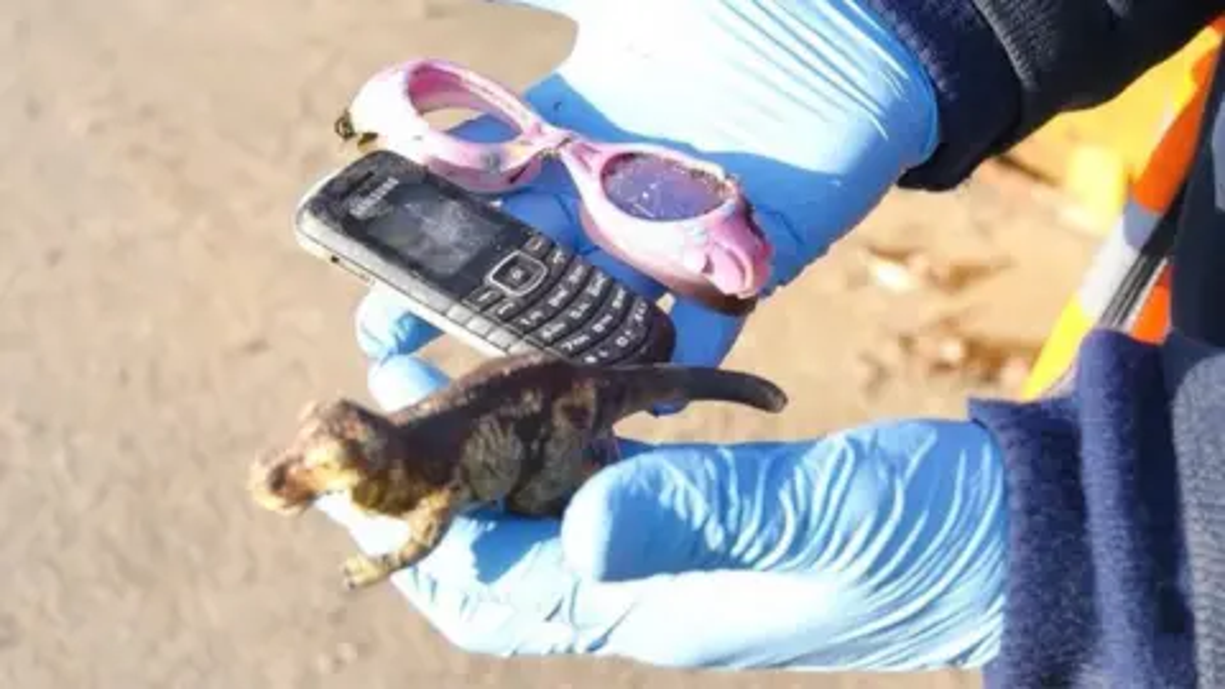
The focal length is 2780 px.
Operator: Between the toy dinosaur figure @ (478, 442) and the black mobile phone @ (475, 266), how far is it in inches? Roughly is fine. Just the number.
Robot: 3
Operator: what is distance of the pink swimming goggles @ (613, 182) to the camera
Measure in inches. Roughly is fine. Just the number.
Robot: 31
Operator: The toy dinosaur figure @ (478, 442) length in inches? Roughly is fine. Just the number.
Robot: 5
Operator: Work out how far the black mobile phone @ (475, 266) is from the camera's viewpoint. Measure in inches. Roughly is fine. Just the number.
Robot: 30
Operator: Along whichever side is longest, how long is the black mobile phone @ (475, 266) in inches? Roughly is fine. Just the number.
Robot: 4
